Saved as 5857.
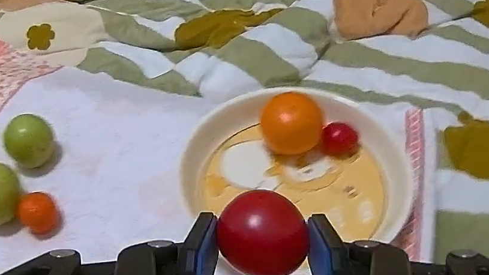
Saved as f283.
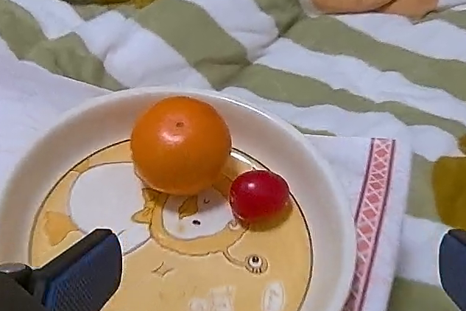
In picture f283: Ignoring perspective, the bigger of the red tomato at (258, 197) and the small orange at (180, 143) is the small orange.
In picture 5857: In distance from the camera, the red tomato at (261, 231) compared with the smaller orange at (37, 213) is closer.
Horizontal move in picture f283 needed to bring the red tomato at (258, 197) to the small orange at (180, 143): left.
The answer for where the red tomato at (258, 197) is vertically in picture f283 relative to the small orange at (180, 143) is down.
